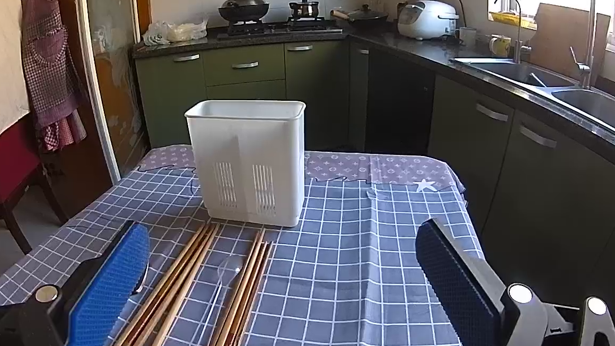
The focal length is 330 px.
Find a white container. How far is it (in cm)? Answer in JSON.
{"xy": [247, 145], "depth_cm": 38.6}
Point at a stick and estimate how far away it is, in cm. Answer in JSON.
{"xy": [253, 255], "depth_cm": 37.8}
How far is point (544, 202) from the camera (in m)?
0.591
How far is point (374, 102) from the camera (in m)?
1.645
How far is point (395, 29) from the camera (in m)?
1.920
